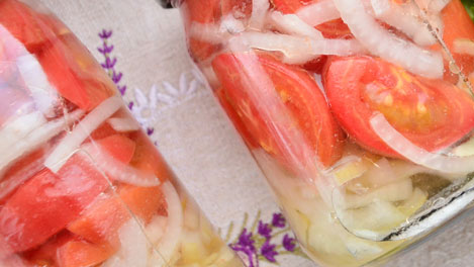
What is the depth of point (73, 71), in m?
0.398
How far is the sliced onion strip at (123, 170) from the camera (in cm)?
39.0
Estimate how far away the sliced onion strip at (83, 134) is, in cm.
38.6
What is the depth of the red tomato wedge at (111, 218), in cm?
38.4
